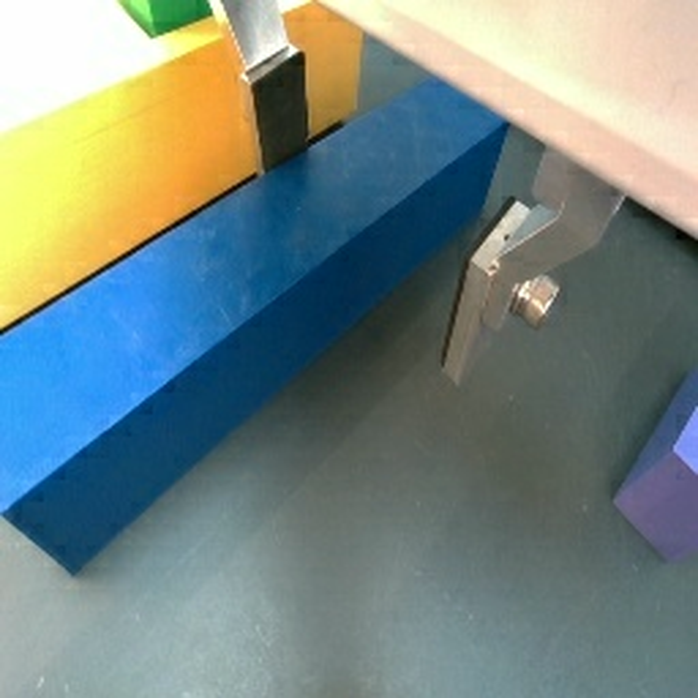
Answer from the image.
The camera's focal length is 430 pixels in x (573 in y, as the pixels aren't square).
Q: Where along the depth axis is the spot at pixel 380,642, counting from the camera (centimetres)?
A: Somewhere near 11.8 centimetres.
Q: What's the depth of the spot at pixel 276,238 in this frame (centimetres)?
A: Its depth is about 13.4 centimetres.
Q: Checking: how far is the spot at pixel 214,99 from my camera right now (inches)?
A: That's 6.6 inches.
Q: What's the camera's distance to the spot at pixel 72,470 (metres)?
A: Its depth is about 0.099 metres.
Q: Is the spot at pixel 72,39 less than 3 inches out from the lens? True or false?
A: False
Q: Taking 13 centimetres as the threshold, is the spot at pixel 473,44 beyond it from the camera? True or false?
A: False
